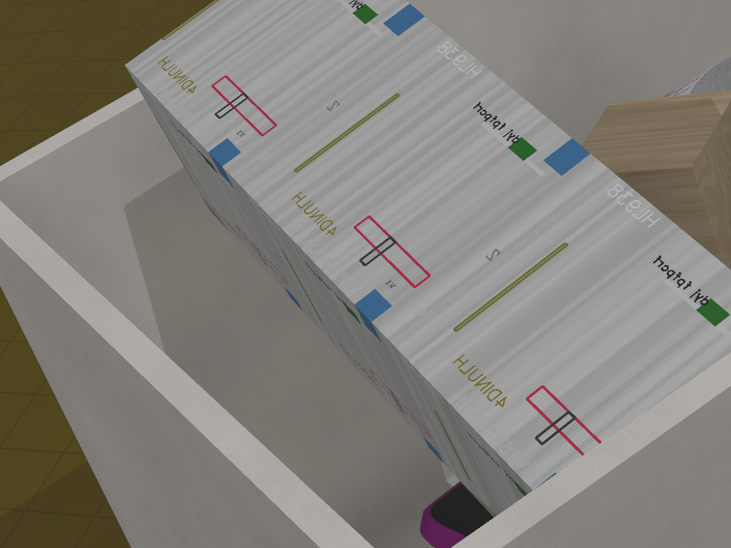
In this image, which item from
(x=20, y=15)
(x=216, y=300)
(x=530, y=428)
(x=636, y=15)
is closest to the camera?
(x=530, y=428)

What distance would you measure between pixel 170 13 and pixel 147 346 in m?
0.68

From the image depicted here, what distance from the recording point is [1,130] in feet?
3.58

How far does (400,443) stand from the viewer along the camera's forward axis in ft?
2.39

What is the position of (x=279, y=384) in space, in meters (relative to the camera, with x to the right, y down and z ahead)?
(-0.031, 0.040, 0.684)

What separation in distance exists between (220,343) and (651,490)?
0.873ft

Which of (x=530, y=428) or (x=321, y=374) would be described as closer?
(x=530, y=428)

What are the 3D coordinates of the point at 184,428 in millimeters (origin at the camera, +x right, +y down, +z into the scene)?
(-46, 40, 481)

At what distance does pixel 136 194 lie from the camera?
2.036ft

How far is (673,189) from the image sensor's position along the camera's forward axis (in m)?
0.55

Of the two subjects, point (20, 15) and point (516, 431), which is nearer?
point (516, 431)

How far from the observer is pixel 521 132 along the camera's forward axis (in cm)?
49.4

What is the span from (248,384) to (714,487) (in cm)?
27.1

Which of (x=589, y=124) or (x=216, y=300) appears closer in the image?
(x=216, y=300)

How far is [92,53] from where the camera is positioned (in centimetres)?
113.7

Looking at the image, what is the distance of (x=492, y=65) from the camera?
680 mm

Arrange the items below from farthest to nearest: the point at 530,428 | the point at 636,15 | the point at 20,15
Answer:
the point at 20,15 > the point at 636,15 > the point at 530,428

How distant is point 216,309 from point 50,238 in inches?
2.85

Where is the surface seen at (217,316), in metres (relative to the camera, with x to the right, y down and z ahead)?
(-0.052, 0.015, 0.658)

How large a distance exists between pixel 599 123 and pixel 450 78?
85mm

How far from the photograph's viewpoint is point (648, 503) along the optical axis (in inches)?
16.76

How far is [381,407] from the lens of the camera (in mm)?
716

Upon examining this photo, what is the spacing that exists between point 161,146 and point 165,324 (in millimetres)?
66
